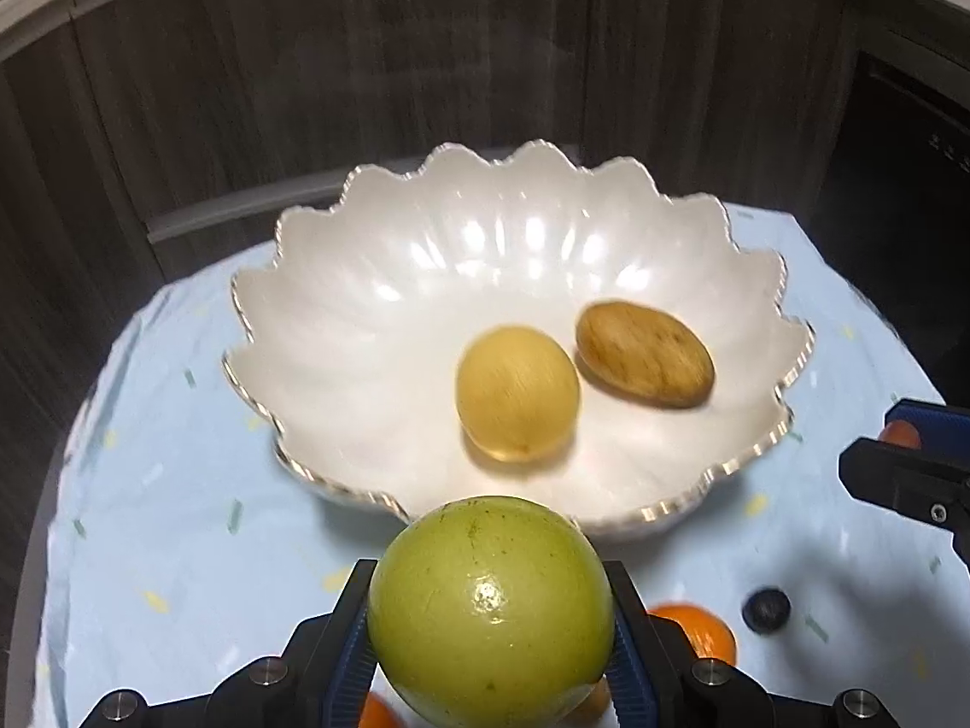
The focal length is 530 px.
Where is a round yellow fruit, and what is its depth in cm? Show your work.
Pixel: (518, 390)
Endpoints: (518, 325), (518, 466)
Apparent size = 466 - 325 = 141 px
True size ≈ 6.0 cm
Depth = focal length × true size / apparent size = 530 × 6.0 / 141 = 22.6 cm
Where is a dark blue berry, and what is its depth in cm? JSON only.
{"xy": [766, 610], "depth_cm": 19.1}
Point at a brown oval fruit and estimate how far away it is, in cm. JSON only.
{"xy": [645, 352], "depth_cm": 24.1}
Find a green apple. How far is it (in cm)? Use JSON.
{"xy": [491, 614], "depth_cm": 8.0}
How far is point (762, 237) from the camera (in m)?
0.36
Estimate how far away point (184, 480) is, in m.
0.24
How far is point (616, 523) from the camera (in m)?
0.16
